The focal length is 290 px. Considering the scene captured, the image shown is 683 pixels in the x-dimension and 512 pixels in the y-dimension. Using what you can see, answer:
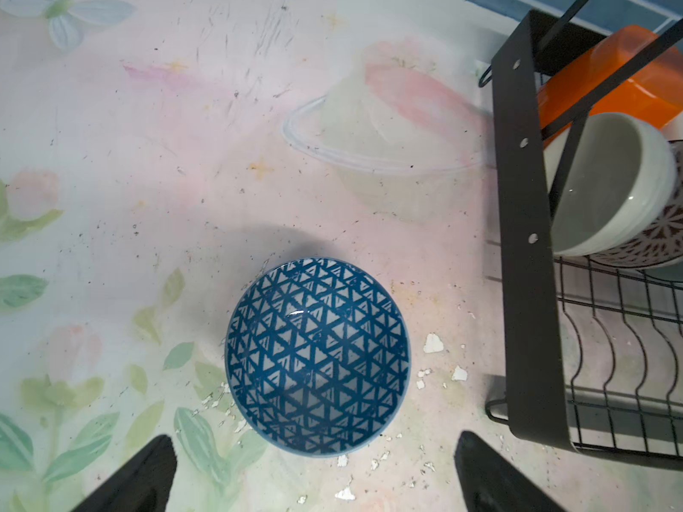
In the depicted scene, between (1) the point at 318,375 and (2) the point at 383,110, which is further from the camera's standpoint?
(2) the point at 383,110

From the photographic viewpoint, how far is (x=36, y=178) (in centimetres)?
22.4

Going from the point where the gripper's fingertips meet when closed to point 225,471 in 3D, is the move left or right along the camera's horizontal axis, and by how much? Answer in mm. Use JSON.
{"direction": "left", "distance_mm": 79}

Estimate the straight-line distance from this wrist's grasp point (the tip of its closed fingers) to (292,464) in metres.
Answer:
0.161

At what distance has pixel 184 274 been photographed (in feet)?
0.771

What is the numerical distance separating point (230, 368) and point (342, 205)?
0.604 ft

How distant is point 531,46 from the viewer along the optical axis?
0.322m

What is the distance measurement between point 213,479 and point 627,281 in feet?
1.526

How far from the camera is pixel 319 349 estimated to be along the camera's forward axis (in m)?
0.224

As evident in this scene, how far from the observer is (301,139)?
0.306 meters

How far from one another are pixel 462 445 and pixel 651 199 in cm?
25.6

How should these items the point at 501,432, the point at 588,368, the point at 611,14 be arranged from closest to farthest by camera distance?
the point at 501,432 → the point at 588,368 → the point at 611,14

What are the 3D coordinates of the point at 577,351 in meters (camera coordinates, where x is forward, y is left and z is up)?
(0.316, -0.241, -0.093)

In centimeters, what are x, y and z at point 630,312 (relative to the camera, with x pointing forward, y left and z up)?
(34.7, -31.6, -5.9)

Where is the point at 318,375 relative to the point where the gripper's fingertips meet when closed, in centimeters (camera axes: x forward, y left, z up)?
(12.3, 0.9, -3.0)

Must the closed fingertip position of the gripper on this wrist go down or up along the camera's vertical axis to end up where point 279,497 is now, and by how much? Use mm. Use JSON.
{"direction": "down", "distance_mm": 118}

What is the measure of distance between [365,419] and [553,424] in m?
0.144

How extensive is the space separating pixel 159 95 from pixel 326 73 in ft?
0.590

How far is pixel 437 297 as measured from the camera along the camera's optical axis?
0.294 meters

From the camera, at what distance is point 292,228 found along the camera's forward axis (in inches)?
10.79

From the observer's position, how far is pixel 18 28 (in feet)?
0.848

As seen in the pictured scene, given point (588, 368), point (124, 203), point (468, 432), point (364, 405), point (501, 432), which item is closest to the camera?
point (468, 432)

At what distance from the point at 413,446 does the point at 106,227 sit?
31.7 centimetres

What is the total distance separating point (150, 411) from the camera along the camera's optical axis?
0.199m

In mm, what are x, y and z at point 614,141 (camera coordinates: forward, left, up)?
(252, -210, 82)

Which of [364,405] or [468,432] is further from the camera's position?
[364,405]

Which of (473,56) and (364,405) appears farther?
(473,56)
